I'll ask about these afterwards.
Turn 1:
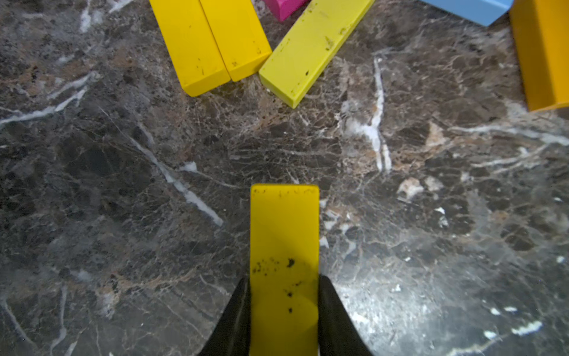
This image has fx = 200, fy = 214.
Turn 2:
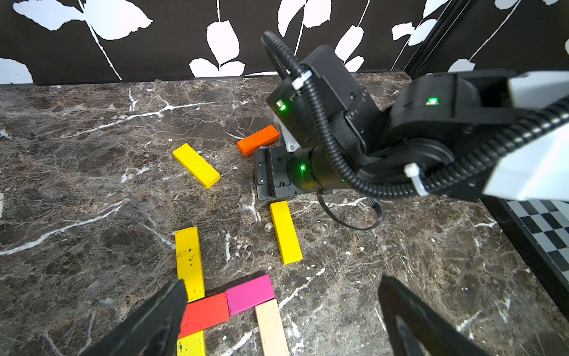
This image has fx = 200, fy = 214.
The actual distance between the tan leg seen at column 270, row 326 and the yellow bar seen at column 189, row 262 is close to 5.2 in.
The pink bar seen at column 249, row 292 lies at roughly 10.4 in from the camera.
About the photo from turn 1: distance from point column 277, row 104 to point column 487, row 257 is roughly 6.3 in
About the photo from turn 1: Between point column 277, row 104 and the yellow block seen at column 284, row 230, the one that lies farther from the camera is point column 277, row 104.
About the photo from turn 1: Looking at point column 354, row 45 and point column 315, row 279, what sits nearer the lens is point column 315, row 279.
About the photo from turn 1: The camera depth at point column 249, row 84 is 5.4 in.
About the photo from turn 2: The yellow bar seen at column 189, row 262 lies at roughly 10.6 in from the camera.
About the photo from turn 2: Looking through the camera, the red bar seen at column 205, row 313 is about 9.6 in away.
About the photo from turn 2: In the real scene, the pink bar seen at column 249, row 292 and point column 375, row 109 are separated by 10.0 in, point to point.
